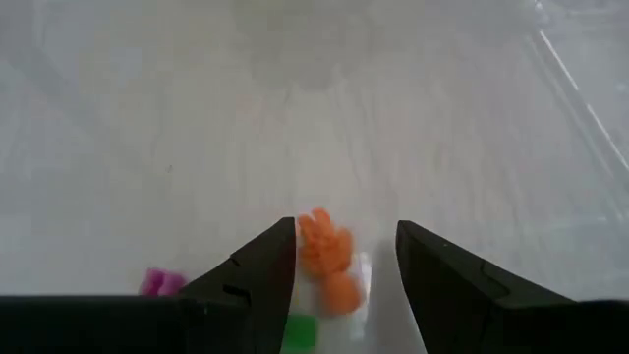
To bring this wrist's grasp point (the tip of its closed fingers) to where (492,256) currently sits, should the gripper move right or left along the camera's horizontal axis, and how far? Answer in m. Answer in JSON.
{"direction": "right", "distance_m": 0.060}

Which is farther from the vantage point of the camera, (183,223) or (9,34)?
(9,34)

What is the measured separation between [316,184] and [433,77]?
0.299 feet

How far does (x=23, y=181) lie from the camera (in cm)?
13.1

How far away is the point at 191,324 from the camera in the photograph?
3.8 cm

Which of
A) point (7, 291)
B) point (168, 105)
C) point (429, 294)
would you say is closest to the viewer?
point (429, 294)

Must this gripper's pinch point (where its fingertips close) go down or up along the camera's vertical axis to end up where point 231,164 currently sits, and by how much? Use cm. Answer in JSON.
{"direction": "up", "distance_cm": 2.4}

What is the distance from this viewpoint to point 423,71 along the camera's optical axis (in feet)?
0.56

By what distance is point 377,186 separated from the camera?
137mm

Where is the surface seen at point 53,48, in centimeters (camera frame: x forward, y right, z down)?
(16.5, -13.9, -6.8)

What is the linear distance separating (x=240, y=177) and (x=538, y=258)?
126 millimetres

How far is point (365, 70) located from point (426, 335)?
5.18 inches

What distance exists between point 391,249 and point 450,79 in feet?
0.34

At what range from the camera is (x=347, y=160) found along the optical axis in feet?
0.47

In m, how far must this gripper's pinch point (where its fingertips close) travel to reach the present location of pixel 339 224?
0.02

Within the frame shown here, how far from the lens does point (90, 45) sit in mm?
168

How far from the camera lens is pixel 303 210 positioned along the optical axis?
130 mm

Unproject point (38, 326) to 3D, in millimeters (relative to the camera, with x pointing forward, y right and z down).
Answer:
(34, -30, 16)

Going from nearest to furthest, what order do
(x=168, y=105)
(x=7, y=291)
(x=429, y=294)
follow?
(x=429, y=294) → (x=7, y=291) → (x=168, y=105)

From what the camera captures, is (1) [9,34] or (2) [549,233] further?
(1) [9,34]

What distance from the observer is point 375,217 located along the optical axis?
0.13 m

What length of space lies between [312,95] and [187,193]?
75 millimetres

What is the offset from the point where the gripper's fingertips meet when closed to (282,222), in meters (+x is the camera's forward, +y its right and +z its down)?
(-0.007, -0.021, -0.004)

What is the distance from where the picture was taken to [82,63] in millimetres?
162

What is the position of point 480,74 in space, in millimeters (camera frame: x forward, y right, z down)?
(174, 90, -57)

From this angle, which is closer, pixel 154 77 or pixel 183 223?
pixel 183 223

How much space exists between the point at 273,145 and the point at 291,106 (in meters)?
0.02
